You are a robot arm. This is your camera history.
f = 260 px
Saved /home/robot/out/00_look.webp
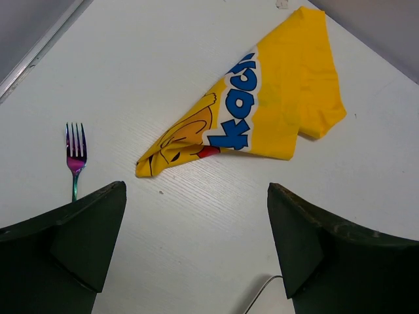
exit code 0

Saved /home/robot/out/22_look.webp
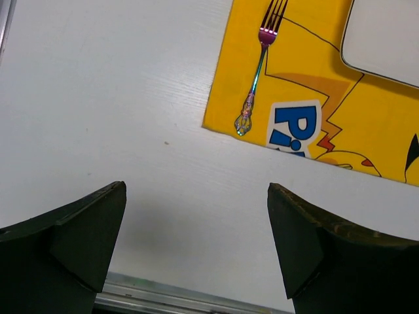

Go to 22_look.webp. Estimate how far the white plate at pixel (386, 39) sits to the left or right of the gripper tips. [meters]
right by 0.274 m
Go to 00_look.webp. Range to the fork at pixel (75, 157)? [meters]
0.360 m
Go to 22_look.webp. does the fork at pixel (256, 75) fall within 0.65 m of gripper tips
yes
